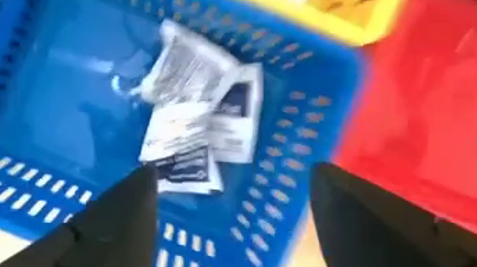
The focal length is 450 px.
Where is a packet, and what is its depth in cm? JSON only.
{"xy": [236, 114], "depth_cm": 20.8}
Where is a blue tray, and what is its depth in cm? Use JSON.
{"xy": [24, 125], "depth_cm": 21.3}
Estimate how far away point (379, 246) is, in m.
0.073
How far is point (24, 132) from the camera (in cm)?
21.3
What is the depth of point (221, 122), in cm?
20.9
